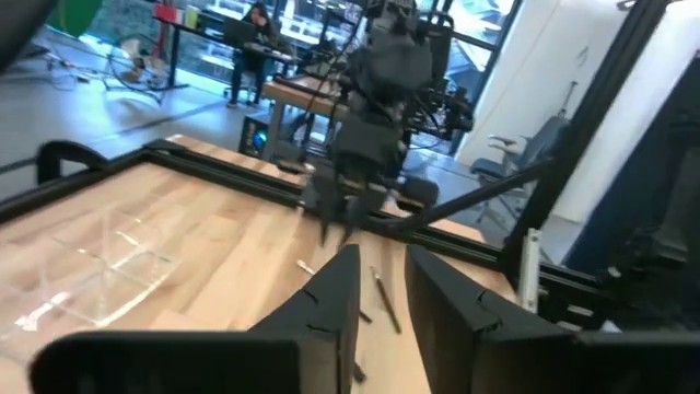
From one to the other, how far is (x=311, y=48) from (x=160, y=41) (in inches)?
63.29

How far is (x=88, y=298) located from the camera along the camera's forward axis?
360mm

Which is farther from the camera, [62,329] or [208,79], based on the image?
[208,79]

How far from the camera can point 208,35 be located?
3.58 m

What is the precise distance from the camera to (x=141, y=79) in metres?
3.67

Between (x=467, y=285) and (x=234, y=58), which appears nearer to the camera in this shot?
(x=467, y=285)

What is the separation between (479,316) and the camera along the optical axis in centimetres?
6.3

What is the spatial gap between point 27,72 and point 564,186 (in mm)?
4359

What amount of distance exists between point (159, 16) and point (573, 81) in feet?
14.05

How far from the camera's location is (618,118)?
3117 millimetres

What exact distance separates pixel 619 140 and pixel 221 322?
3740 millimetres

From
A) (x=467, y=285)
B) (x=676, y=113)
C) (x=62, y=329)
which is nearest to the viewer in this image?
(x=467, y=285)

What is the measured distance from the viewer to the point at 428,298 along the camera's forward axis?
8.3cm

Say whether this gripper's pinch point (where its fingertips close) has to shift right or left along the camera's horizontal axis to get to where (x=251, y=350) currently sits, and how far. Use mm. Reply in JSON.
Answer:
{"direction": "left", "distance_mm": 20}

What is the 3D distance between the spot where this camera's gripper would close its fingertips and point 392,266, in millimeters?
498

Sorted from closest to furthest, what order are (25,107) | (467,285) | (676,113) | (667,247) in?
(467,285)
(667,247)
(676,113)
(25,107)

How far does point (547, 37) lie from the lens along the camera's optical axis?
3528 millimetres

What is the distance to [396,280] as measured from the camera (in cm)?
55.8

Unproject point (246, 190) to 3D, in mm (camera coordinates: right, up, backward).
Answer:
(-201, 18, -676)

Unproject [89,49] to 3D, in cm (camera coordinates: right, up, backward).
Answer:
(-294.1, 168.2, -391.5)

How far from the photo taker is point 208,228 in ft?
1.76

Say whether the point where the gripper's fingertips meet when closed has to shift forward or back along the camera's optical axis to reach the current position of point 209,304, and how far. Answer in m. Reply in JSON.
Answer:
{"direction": "forward", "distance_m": 0.292}

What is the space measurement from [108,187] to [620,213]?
2.84m

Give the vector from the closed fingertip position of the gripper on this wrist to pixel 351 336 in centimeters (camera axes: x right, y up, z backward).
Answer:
(-1.0, -1.1, 3.1)

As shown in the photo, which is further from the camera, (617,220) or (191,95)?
(191,95)

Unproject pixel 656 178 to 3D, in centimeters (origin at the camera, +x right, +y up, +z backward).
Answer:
(187.9, 13.2, -216.1)

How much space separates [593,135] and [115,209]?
75.2 cm
